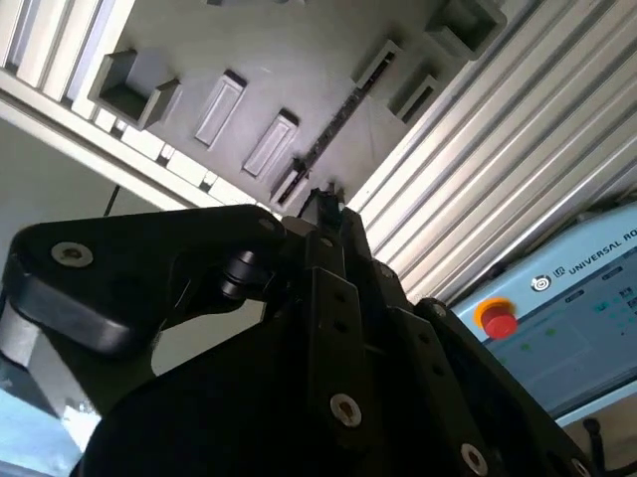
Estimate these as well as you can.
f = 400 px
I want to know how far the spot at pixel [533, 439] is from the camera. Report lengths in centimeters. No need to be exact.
It's roughly 8 centimeters from the lens.

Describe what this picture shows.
A black gripper points toward a grey fixture with slots and raised corners on a ribbed metal table, with a blue Universal Robots control panel with a red button at the right.

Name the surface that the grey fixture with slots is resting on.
a ribbed metal surface

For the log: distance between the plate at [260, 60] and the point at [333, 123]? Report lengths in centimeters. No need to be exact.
approx 7 centimeters

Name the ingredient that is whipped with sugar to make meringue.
egg whites

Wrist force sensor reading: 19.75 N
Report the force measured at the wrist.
19.75 N

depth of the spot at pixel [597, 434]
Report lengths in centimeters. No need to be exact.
Around 172 centimeters.

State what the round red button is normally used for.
stopping the robot in an emergency

